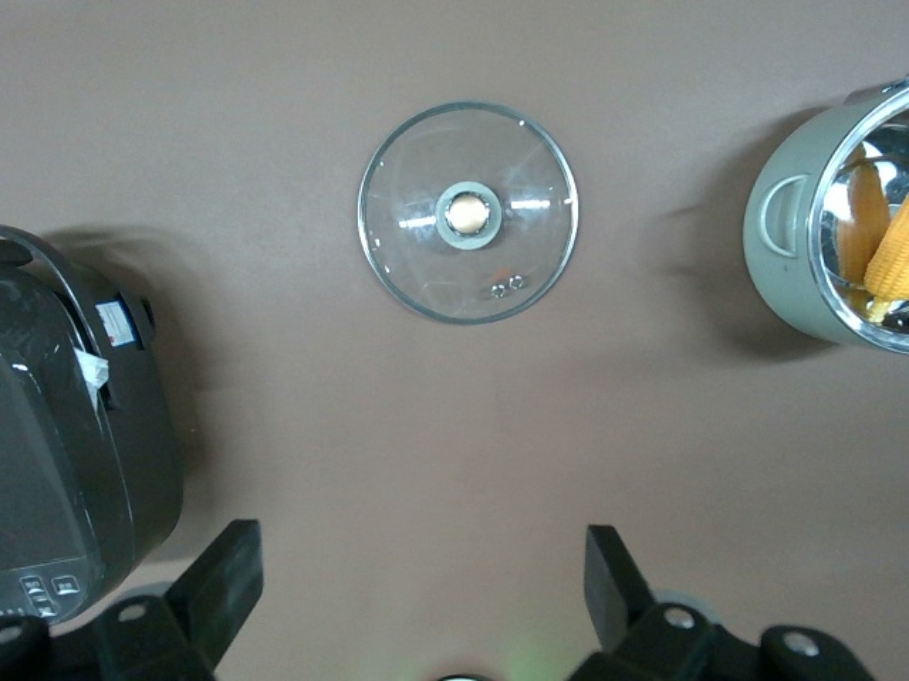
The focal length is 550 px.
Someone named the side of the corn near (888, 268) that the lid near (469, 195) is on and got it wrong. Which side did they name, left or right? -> Right.
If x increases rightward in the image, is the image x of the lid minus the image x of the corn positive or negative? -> Negative.
